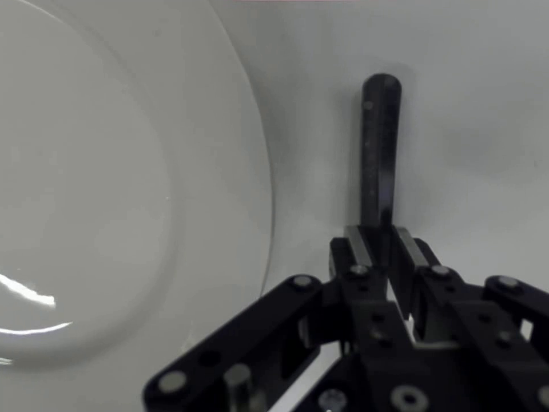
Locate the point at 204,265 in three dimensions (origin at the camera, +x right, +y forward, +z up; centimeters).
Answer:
(-3.1, 17.9, -2.7)

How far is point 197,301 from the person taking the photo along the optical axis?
7.26 inches

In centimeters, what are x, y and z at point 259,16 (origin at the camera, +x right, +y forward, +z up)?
(-0.6, 14.9, 7.2)

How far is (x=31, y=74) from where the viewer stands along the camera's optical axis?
0.167 meters

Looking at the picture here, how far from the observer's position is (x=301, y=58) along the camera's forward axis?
0.151 m

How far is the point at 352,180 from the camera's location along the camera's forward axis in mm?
163

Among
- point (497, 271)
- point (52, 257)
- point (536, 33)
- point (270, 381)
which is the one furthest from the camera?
point (52, 257)

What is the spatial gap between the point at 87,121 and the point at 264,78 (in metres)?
0.077

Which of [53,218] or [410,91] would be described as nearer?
[410,91]

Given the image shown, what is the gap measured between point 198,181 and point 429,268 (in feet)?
0.324

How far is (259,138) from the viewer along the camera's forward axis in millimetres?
161

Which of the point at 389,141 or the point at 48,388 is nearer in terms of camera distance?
the point at 389,141

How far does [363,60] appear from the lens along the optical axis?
0.495ft

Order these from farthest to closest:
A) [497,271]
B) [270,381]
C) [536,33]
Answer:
1. [497,271]
2. [536,33]
3. [270,381]

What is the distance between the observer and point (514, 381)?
7.0cm

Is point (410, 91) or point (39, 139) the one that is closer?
point (410, 91)

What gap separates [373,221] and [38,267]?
0.512 feet

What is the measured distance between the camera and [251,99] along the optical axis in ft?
0.517

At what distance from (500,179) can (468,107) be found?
1.31 inches

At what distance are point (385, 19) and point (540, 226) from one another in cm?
10.8

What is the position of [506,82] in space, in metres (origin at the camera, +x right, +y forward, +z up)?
(0.091, 0.148, 0.049)

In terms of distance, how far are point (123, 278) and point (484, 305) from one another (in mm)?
153

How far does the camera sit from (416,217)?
0.547 feet
